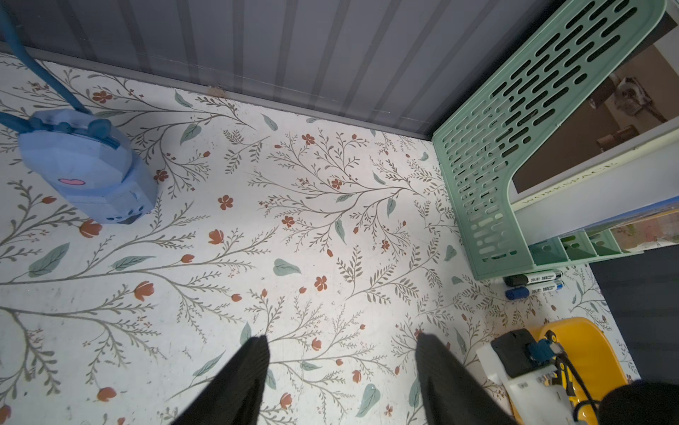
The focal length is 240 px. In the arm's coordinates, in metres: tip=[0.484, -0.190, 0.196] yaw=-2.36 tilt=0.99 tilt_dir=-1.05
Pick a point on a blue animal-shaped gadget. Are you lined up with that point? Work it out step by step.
Blue animal-shaped gadget: pixel (81, 154)
Going straight down, the gripper lands at: (276, 343)
Error right in the picture: about -0.153 m
Error up in the picture: about 0.105 m
Picture right, in the arm's axes = (cos(yaw), sin(yaw)) = (cos(-2.36), sin(-2.36)) = (-0.710, -0.704)
Picture up, in the arm's axes = (-sin(yaw), cos(yaw)) = (0.704, -0.710)
Move = error right * picture right + error up * picture up = -0.153 * (-0.710, -0.704) + 0.105 * (0.704, -0.710) = (0.183, 0.033) m
Target = tip + move = (0.484, -0.190) + (0.183, 0.033) = (0.667, -0.157) m
Distance to move = sqrt(0.183^2 + 0.033^2) = 0.186 m
Lined up (within 0.02 m)? 0.186 >= 0.02, so no
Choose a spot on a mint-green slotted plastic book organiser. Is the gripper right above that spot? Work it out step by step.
Mint-green slotted plastic book organiser: pixel (527, 99)
Going straight down, the gripper lands at: (276, 343)
Error right in the picture: about 0.261 m
Error up in the picture: about 0.257 m
Picture right, in the arm's axes = (cos(yaw), sin(yaw)) = (cos(-2.36), sin(-2.36)) = (-0.710, -0.704)
Picture up, in the arm's axes = (-sin(yaw), cos(yaw)) = (0.704, -0.710)
Move = error right * picture right + error up * picture up = 0.261 * (-0.710, -0.704) + 0.257 * (0.704, -0.710) = (-0.004, -0.366) m
Target = tip + move = (0.484, -0.190) + (-0.004, -0.366) = (0.480, -0.556) m
Distance to move = sqrt((-0.004)^2 + (-0.366)^2) = 0.366 m
Lined up (within 0.02 m)? 0.366 >= 0.02, so no
